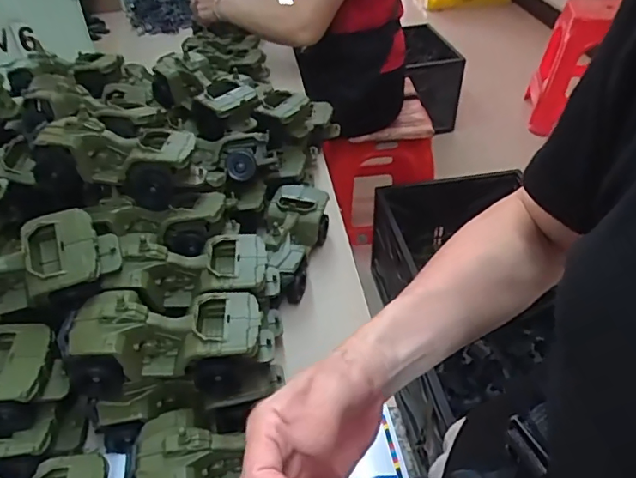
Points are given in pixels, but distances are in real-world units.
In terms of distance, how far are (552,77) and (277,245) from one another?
1.855 meters

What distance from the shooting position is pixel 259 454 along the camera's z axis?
10.30 inches

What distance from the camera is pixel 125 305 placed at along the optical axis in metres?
0.464

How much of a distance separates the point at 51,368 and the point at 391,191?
110.5 cm

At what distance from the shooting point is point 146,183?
577 mm

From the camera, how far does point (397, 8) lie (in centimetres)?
123.5

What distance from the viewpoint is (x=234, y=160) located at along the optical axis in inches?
27.91

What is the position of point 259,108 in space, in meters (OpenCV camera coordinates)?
(-0.089, -0.198, 0.783)

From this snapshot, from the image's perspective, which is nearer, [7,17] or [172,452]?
[172,452]

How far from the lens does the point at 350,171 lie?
145.5cm

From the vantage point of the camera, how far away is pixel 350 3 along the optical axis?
1117 mm

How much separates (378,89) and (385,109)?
79 mm

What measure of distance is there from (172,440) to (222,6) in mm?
989

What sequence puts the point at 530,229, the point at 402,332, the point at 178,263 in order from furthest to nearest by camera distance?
the point at 178,263 > the point at 530,229 > the point at 402,332

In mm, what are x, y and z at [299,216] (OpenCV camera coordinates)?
(-26, -30, 703)

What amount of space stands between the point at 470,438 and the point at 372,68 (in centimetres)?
100.8

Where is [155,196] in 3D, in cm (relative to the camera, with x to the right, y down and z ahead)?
(-18.7, -4.8, 58.9)

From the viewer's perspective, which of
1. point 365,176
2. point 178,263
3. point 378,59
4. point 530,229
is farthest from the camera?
point 365,176

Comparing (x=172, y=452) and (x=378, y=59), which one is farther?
(x=378, y=59)

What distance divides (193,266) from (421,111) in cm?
108.9

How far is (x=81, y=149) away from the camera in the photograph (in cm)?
56.2

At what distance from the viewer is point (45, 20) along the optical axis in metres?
0.989
